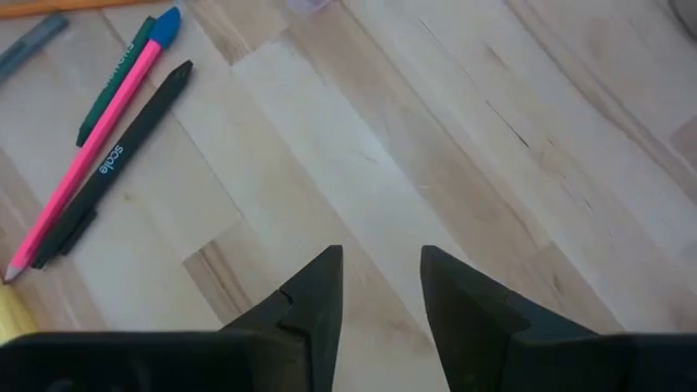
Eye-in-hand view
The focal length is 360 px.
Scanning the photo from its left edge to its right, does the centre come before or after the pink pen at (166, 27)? after
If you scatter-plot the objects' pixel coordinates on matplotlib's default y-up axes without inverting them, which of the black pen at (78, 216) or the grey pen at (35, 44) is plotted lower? the grey pen
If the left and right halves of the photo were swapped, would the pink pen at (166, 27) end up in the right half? yes
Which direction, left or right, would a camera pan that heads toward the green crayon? left
